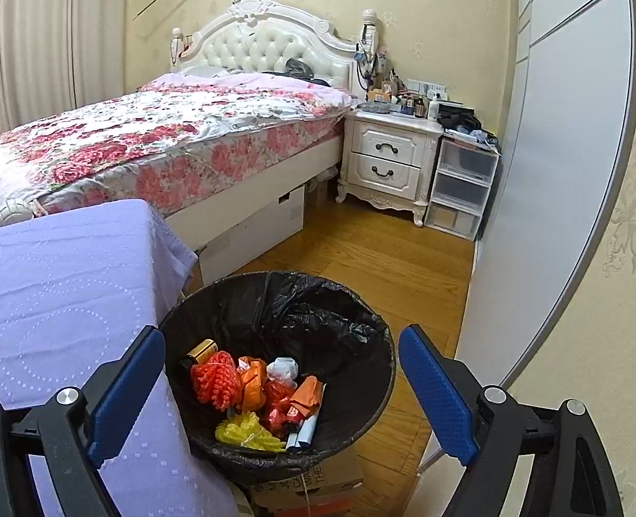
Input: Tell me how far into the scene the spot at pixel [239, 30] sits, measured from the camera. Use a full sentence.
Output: Relative to the camera, the spot at pixel [239, 30] sits at a depth of 1.97 m.
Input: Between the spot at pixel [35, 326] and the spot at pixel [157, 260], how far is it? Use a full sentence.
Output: From the spot at pixel [157, 260] to the spot at pixel [35, 326] it is 0.18 m.
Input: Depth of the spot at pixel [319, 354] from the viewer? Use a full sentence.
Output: The z-distance from the camera to the spot at pixel [319, 354] is 0.42 m.
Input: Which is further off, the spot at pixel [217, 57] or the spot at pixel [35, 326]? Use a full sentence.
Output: In this photo, of the spot at pixel [217, 57] and the spot at pixel [35, 326], the more distant one is the spot at pixel [217, 57].
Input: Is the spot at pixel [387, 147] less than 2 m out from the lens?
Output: Yes.
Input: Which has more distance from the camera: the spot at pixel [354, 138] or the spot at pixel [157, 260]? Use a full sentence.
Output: In terms of distance to the camera, between the spot at pixel [157, 260] and the spot at pixel [354, 138] the larger belongs to the spot at pixel [354, 138].
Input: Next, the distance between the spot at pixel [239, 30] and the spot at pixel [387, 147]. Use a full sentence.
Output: As the crow flies, the spot at pixel [239, 30] to the spot at pixel [387, 147] is 1.54 m.
